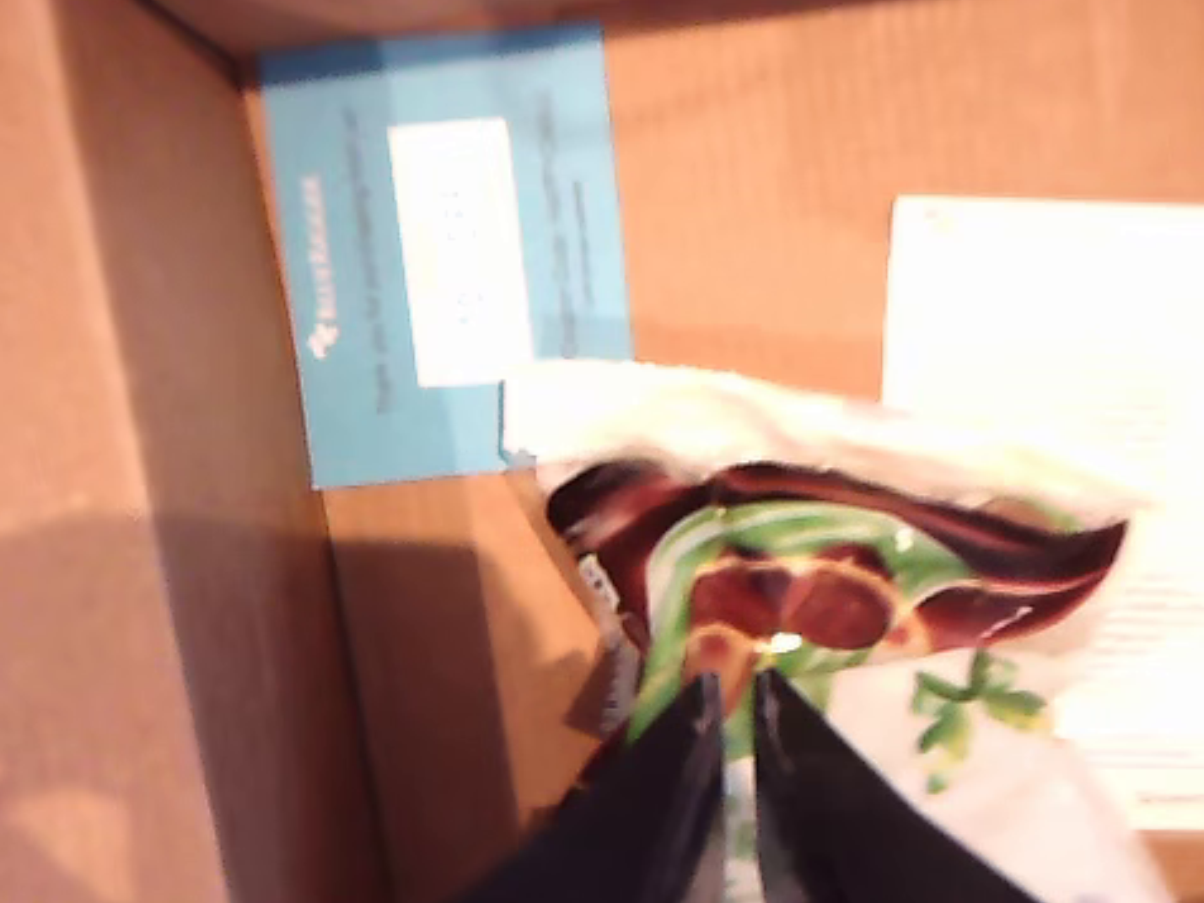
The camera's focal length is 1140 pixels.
**Camera-to-blue card range in centimetres? No need to be exact. Say it as you would aloud.**
twenty-two centimetres

**Judging by the image, how wide do you think the blue card is in centimetres? No need to be exact. Say it as you would aloud.**
six centimetres

**How distant is the white sheet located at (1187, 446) from the blue card located at (448, 246) in centimetres? No need to be exact. Say it as you would aloud.**
fifteen centimetres

**What depth would a depth sensor at the camera report for the white sheet in centimetres? No need to be exact. Say it as you would aloud.**
twenty-three centimetres

